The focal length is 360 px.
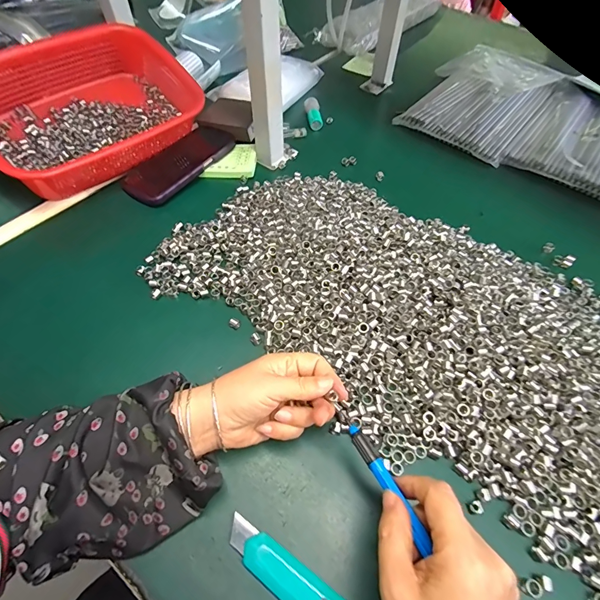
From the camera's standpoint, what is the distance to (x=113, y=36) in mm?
554

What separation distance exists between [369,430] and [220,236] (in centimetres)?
28.1

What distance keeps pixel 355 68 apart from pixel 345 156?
1.093ft

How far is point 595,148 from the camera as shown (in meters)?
0.56

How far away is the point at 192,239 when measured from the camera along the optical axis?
442mm

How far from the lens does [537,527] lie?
0.28m

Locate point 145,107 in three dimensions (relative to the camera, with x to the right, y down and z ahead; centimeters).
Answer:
(-24.8, -30.8, 57.9)

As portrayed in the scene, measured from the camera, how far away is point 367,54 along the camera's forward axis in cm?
78.3

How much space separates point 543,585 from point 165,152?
64.0 centimetres

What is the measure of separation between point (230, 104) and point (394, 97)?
31.8 cm

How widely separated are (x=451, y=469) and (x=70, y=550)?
0.30 meters

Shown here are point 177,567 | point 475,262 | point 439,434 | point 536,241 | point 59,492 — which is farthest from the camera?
point 536,241

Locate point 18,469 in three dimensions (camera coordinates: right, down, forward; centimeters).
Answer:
(-18.9, 11.4, 24.3)

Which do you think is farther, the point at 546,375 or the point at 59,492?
the point at 546,375

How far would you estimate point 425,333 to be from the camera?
36.1 cm

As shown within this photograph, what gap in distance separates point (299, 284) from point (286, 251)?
5.2 centimetres

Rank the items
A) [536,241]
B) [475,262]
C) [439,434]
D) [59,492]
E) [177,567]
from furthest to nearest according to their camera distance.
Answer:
[536,241]
[475,262]
[439,434]
[177,567]
[59,492]

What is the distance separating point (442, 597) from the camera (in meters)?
0.18

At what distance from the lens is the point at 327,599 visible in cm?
24.7

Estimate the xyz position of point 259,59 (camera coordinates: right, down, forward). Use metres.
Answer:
(-0.048, -0.288, 0.433)

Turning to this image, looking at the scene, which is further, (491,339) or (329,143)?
(329,143)

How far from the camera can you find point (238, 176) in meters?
0.53

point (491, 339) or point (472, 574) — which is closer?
point (472, 574)
